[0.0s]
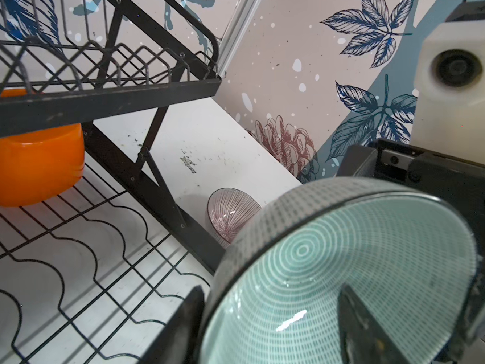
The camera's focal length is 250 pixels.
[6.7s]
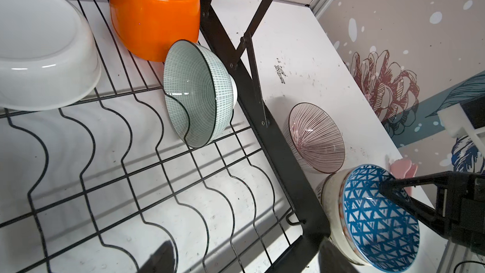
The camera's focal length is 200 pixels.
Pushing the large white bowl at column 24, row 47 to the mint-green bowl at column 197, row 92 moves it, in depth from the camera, farther
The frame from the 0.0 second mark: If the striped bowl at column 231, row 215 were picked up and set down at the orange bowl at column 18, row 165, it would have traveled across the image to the left.
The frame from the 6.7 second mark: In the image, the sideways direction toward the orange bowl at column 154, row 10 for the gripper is left.
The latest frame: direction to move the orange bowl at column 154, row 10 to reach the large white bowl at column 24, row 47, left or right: left
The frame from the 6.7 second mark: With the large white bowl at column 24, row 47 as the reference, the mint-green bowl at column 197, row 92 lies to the right in the picture.
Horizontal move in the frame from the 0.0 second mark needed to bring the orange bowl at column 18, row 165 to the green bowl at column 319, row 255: right.
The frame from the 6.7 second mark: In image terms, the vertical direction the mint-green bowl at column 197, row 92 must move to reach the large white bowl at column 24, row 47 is up.
